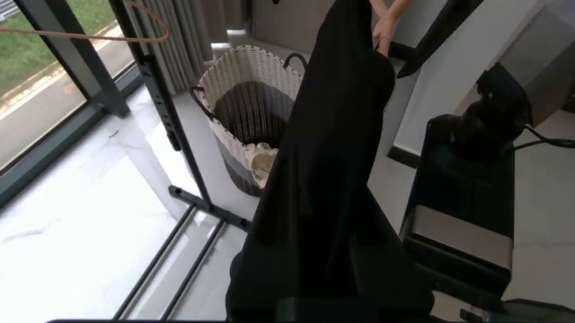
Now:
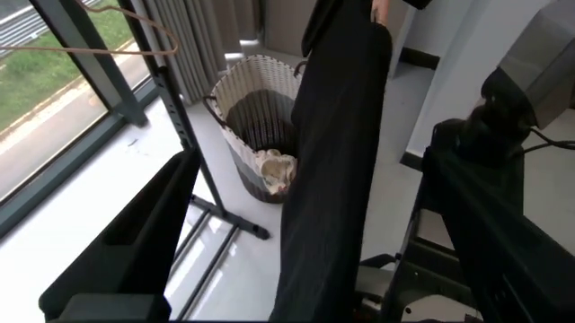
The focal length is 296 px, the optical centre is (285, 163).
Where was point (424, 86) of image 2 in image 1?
[411, 81]
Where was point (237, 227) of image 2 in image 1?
[224, 221]
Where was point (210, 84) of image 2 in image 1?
[196, 74]
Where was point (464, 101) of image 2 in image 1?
[452, 97]
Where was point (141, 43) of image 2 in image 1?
[125, 29]
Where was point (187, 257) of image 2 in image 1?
[171, 253]
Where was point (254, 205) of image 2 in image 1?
[242, 199]
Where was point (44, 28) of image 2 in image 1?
[13, 9]
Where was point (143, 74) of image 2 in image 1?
[125, 61]
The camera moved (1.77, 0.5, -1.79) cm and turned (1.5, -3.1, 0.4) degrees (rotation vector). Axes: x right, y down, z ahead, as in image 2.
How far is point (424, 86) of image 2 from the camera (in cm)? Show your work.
Same point in image 1: (411, 81)
Lens distortion: small
Without the rotation = (411, 81) rotated by (-1.5, 3.1, -0.4) degrees = (429, 86)
Parallax in x = 429 − 424 = 5 px, too small to triangulate
Depth ≈ 168.5 cm
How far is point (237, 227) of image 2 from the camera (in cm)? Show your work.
Same point in image 1: (224, 221)
Lens distortion: small
Without the rotation = (224, 221) rotated by (-1.5, 3.1, -0.4) degrees = (241, 229)
Parallax in x = 241 − 237 = 4 px, too small to triangulate
Depth ≈ 118.1 cm
